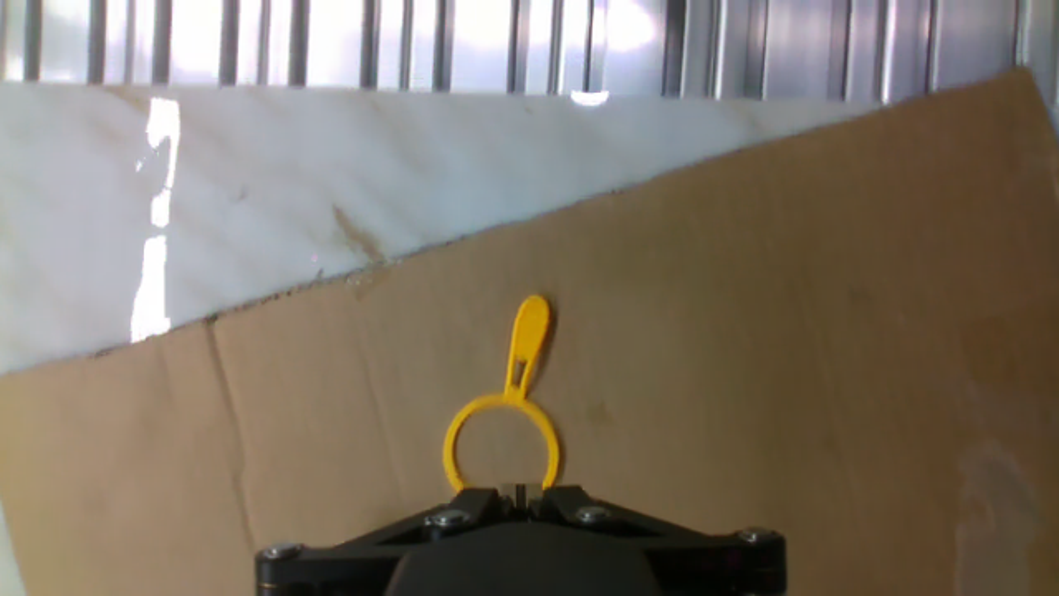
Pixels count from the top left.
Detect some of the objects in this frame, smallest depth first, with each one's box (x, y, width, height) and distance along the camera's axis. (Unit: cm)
1. brown cardboard sheet: [0, 73, 1059, 523]; 34.9 cm
2. yellow plastic ring tool: [443, 296, 118, 196]; 36.5 cm

